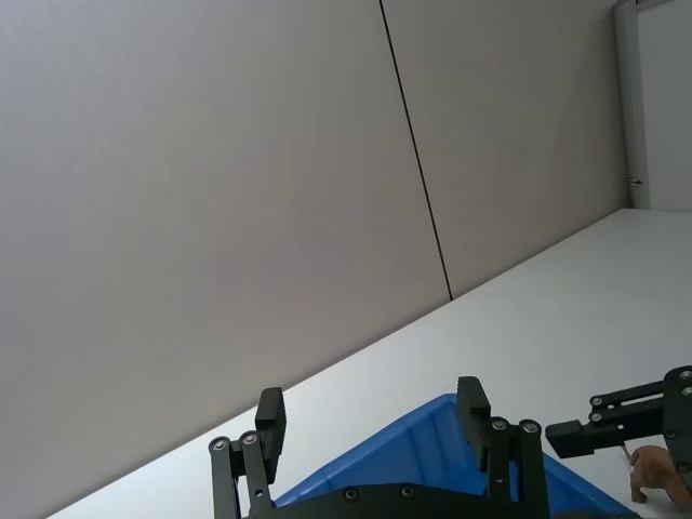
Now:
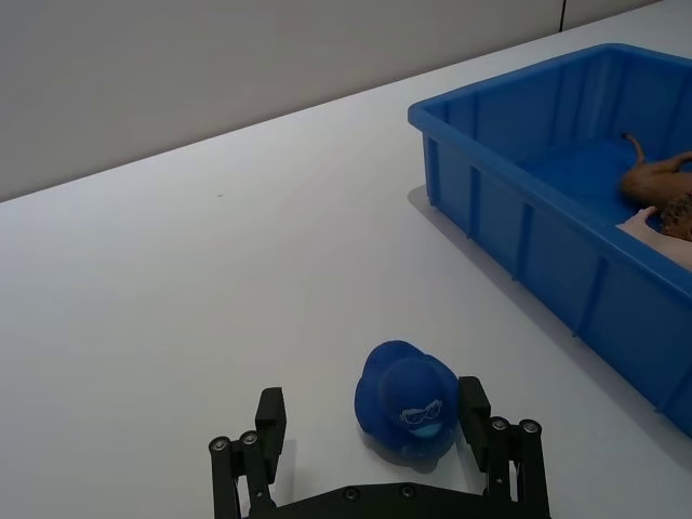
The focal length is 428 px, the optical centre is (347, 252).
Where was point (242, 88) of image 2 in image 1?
[157, 427]
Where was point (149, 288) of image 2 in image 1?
out of view
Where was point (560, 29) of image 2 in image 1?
[450, 298]
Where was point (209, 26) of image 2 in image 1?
[119, 387]
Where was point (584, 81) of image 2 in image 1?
[433, 436]
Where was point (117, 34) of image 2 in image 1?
[29, 419]
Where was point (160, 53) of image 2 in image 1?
[72, 422]
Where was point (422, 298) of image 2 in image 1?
out of view
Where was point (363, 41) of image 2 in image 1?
[269, 357]
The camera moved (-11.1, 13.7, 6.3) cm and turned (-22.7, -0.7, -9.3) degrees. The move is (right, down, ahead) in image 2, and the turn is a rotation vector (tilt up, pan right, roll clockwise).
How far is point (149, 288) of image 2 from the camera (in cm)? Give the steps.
Match in image 1: out of view, so can't triangulate
Depth by eye: about 27.8 cm
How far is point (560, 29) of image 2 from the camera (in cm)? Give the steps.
Match in image 1: (450, 298)
Lens distortion: small
With the camera's turn undone = (450, 298) rotated by (22.7, 0.7, 9.3) degrees = (464, 143)
Shift in y = 143 - 29 = 114 px
Pixels from centre = 143 - 252 = -109 px
Depth = (focal length * move down - pixels from centre * move ahead) / shift = (428 * 13.7 - (-109) * 6.3) / 114 = (5863.6 - (-686.7)) / 114 = 6550.3 / 114 = 57.5 cm
